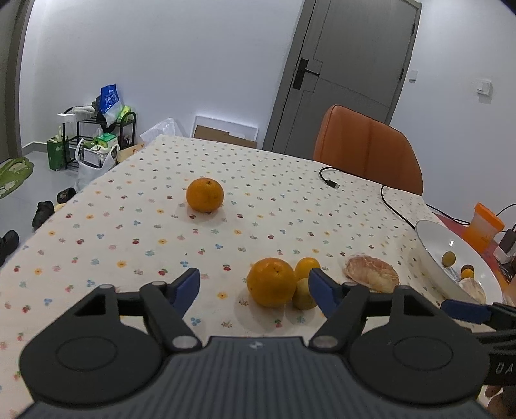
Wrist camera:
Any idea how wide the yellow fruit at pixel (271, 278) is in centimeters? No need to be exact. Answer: That'd be about 4 cm.
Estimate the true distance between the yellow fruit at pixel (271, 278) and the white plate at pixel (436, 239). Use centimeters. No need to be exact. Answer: It comes to 34 cm.
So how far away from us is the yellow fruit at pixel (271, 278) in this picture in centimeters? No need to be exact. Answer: I'd estimate 17 cm.
